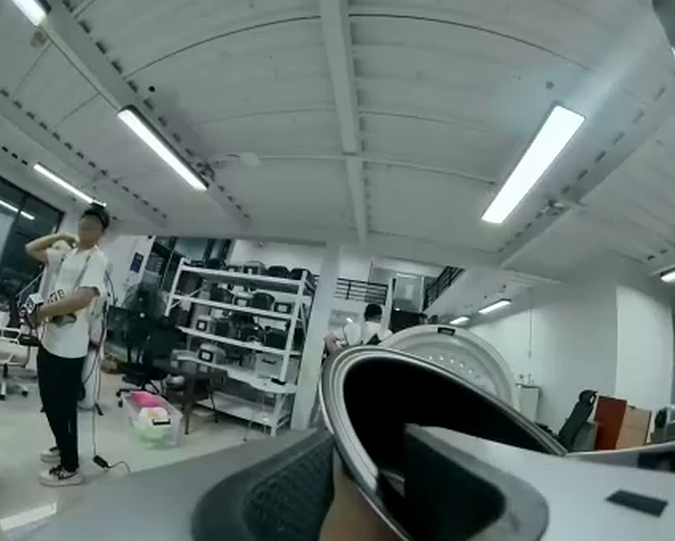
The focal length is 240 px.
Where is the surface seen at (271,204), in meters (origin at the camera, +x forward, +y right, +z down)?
(3.282, -0.898, -0.907)

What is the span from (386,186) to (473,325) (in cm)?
445.2

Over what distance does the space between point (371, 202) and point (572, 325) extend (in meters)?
3.298

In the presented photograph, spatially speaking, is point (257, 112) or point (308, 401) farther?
point (308, 401)

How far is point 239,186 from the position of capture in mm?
2991

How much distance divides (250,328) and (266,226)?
162.6 cm

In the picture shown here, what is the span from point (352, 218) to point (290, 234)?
3.184 ft

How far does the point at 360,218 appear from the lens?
2.875 m

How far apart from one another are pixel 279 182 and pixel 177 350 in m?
2.608

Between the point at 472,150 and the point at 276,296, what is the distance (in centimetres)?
266.6

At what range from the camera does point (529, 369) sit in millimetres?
3074

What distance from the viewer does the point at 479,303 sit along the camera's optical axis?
467.2cm

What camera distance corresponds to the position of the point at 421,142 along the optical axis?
72.72 inches

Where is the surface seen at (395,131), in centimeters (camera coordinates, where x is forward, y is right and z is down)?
(181.2, 43.5, -113.2)

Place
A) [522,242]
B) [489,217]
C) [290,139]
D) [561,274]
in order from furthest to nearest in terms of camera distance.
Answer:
1. [561,274]
2. [522,242]
3. [290,139]
4. [489,217]

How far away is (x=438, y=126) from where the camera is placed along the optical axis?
1651 millimetres

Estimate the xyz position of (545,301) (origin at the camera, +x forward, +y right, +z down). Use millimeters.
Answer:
(3179, 3485, 401)

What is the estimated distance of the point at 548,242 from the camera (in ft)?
7.831

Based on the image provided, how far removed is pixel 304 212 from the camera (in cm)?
333.4

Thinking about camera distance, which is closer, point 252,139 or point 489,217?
point 489,217

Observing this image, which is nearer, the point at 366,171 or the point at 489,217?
the point at 489,217

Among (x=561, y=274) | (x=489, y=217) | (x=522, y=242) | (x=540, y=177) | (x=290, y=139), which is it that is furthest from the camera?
(x=561, y=274)

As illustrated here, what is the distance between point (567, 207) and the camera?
155.3cm
